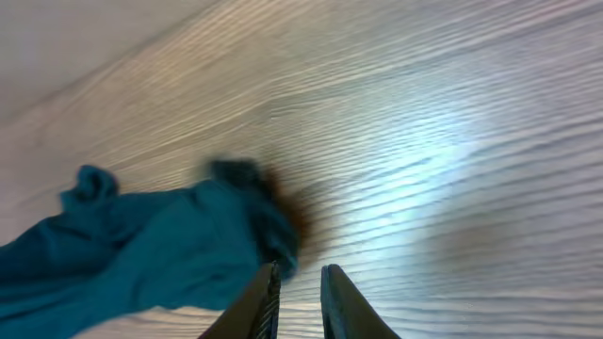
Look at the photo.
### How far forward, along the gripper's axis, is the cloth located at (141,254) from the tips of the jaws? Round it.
Estimated 21 centimeters.

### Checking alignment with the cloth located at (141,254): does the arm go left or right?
Hmm, left.

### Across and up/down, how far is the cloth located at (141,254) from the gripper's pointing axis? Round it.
Move 19 centimeters to the left and 17 centimeters down.

